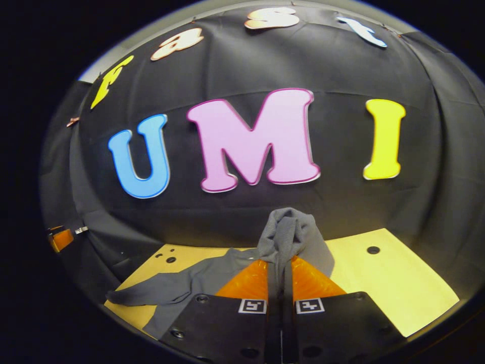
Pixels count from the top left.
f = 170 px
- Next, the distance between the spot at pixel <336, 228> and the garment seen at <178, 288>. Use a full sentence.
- Going straight from the spot at pixel <336, 228> to the garment seen at <178, 288> covers 0.632 m.
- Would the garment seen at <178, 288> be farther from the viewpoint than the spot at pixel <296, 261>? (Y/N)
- Y.
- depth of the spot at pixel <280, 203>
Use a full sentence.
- The camera sees the spot at pixel <280, 203> at a depth of 0.502 m.
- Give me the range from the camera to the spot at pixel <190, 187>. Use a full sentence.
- The distance between the camera and the spot at pixel <190, 187> comes out to 0.529 m.
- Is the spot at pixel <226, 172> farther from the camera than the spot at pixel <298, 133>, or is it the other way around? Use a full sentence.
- Between the spot at pixel <226, 172> and the spot at pixel <298, 133>, the more distant from the lens is the spot at pixel <226, 172>.
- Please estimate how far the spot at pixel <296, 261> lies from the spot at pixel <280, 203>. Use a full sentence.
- The segment joining the spot at pixel <296, 261> and the spot at pixel <280, 203> has a length of 0.397 m.
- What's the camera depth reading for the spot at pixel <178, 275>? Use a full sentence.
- Looking through the camera, the spot at pixel <178, 275> is about 0.489 m away.
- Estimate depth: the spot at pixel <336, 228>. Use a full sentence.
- The spot at pixel <336, 228> appears at a camera distance of 0.517 m.
